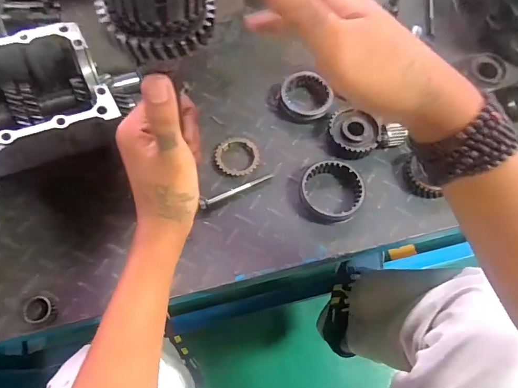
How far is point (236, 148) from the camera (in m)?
0.502
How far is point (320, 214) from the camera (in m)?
0.475
